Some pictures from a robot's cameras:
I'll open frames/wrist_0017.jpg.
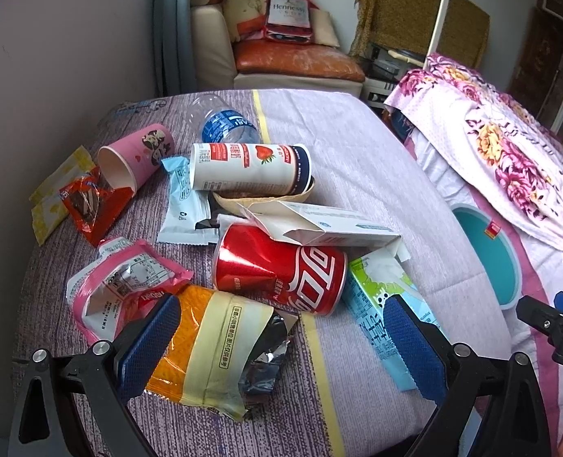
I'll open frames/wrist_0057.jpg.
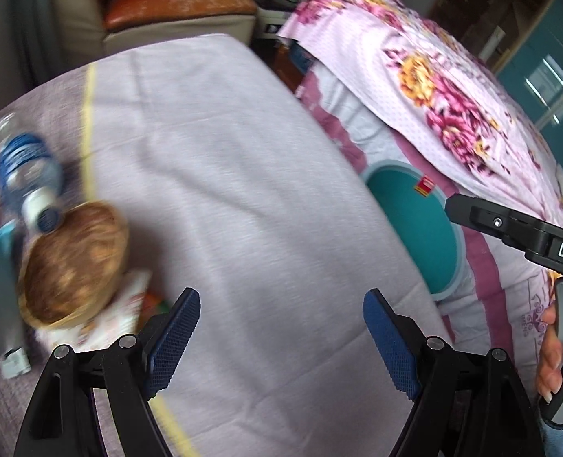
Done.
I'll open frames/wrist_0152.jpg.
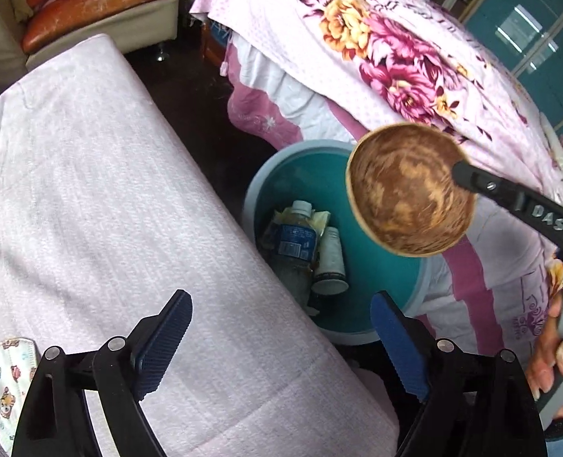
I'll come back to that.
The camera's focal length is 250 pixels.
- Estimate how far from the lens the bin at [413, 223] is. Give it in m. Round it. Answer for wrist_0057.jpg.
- roughly 0.45 m
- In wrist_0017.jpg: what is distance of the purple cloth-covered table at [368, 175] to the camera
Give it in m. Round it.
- roughly 0.33 m
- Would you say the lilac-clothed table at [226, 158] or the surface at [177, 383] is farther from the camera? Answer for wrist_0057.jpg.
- the lilac-clothed table at [226, 158]
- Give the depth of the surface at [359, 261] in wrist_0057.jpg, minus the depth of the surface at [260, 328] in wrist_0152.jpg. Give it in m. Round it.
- 0.07 m
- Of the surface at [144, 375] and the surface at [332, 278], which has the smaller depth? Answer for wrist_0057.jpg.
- the surface at [144, 375]
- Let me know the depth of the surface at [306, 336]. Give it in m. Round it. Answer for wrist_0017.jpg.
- roughly 0.19 m
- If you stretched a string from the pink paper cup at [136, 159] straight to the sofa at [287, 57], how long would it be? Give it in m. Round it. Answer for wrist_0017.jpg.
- roughly 1.04 m
